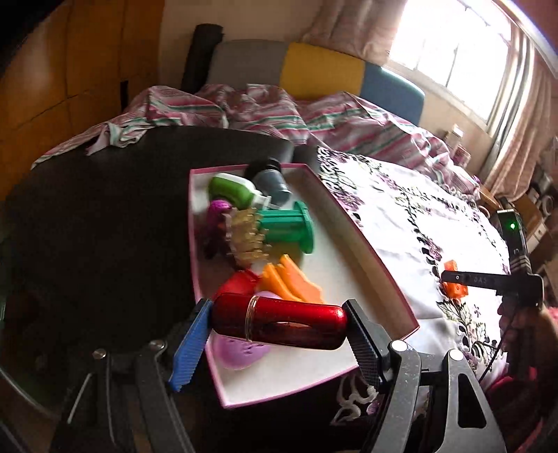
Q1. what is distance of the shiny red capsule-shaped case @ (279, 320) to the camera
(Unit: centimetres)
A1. 10

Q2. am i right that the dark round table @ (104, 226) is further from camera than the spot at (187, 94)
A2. nope

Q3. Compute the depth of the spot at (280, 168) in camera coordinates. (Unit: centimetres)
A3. 30

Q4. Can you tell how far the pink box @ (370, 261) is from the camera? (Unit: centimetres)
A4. 23

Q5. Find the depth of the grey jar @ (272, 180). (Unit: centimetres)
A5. 27

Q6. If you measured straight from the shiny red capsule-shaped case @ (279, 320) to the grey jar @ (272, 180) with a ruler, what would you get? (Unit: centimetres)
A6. 21

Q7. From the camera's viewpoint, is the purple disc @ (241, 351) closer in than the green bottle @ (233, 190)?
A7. yep

